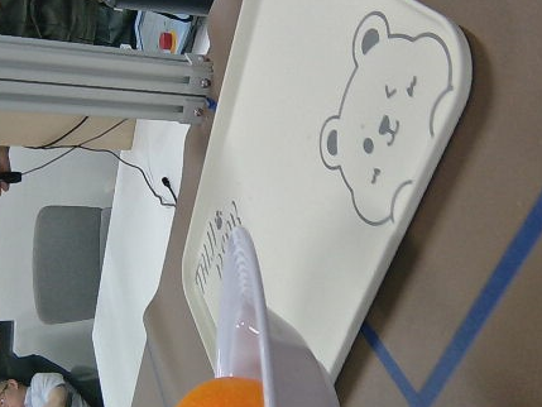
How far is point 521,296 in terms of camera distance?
0.268 metres

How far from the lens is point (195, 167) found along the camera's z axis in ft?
2.035

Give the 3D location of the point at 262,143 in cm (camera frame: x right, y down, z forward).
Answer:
(-0.8, -5.0, 48.8)

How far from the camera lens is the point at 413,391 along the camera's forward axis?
328 mm

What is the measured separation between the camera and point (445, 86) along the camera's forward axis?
0.304 metres

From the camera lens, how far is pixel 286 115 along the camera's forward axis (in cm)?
45.3

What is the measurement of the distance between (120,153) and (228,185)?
91.9 cm

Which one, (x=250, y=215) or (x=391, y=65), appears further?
(x=250, y=215)

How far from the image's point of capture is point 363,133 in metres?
0.364

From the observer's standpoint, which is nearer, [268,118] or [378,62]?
[378,62]

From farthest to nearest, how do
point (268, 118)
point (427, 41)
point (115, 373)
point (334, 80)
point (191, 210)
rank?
1. point (115, 373)
2. point (191, 210)
3. point (268, 118)
4. point (334, 80)
5. point (427, 41)

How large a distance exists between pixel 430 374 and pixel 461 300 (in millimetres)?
48

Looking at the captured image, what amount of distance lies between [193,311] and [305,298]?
214mm

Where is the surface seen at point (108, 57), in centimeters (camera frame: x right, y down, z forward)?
(-15.2, -13.7, 53.3)

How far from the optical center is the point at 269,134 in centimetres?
47.6

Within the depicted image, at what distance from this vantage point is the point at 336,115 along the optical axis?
0.391 metres

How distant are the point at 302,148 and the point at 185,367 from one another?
0.346 metres

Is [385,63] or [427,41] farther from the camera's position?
[385,63]

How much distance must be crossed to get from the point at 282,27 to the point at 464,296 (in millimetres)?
260

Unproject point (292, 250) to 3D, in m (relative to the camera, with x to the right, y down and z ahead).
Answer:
(0.016, 0.036, 0.442)

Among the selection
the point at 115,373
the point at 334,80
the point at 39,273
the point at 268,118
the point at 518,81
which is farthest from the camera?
the point at 39,273

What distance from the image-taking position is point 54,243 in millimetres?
2086

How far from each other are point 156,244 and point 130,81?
2.017ft
